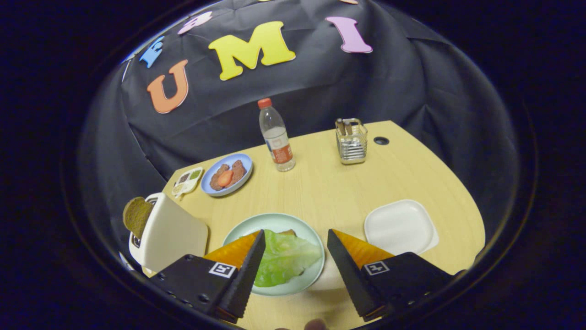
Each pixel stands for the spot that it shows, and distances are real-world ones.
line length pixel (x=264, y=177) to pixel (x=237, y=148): 41.2 cm.
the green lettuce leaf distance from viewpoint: 19.9 cm.
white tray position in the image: (x=400, y=227)
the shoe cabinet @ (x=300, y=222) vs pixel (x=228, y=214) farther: No shoe cabinet in view.
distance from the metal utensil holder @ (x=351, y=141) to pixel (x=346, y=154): 4.6 cm.
